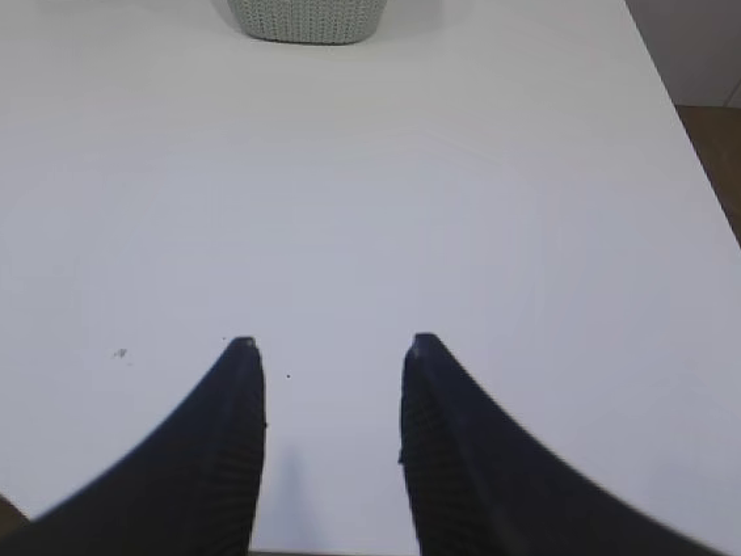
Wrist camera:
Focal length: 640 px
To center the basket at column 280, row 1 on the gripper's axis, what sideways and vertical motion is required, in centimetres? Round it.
3 centimeters left, then 2 centimeters up.
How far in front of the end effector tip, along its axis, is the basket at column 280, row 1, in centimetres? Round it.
Around 44 centimeters.
